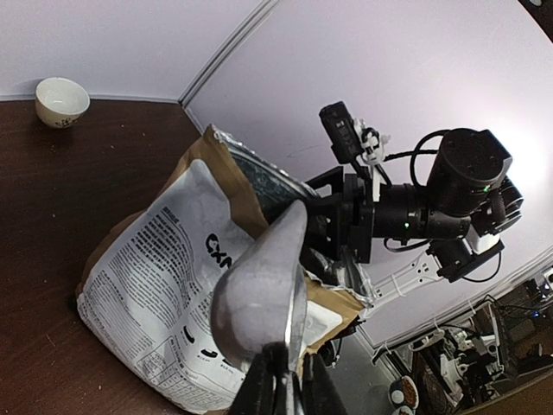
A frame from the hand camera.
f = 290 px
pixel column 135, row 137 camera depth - 60 cm.
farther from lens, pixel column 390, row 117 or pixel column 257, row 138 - Pixel column 257, row 138.
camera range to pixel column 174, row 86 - 79 cm.
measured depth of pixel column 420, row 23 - 57 cm.
